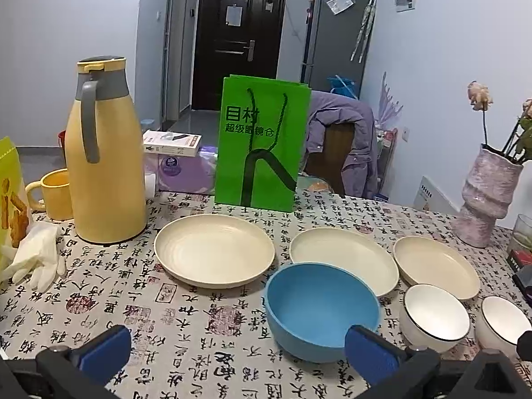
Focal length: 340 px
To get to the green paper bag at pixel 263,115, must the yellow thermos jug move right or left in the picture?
Right.
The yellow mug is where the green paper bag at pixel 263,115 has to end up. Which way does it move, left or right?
Left.
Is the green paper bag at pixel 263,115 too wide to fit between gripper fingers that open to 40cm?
No.
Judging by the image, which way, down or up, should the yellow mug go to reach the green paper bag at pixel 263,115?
Up.
